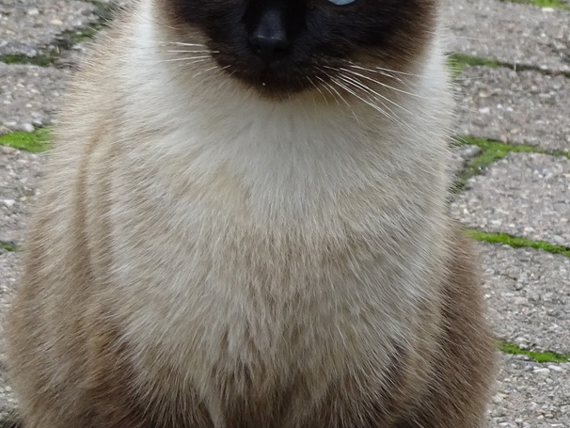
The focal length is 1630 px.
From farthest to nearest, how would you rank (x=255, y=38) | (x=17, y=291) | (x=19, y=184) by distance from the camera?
(x=19, y=184), (x=17, y=291), (x=255, y=38)

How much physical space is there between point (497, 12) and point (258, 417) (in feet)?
10.1

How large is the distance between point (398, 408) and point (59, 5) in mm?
2826

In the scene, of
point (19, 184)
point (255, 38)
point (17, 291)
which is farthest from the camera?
point (19, 184)

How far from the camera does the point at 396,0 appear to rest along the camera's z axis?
2614 millimetres

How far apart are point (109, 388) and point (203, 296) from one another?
237mm

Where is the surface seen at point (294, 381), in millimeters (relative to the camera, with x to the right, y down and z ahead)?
(16, 272, 2645)

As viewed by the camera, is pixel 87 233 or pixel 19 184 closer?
pixel 87 233

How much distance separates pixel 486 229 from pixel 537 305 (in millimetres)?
381

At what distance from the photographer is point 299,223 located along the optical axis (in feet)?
8.50

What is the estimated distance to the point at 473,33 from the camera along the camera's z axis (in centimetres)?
532

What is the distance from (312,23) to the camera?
2519 millimetres

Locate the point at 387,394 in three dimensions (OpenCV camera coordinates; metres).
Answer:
(0.17, 0.30, 2.70)

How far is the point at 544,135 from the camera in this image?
472cm

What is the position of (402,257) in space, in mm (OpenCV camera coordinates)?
(190, 71, 2659)

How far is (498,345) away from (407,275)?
3.36ft

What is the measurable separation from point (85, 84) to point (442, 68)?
747 mm

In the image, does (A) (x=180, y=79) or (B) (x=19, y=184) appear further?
(B) (x=19, y=184)

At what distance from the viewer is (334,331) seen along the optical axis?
8.60 feet

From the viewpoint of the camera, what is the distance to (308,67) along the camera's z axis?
251cm

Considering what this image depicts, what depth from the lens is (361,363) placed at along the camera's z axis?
2646mm

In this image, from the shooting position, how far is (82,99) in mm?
3181
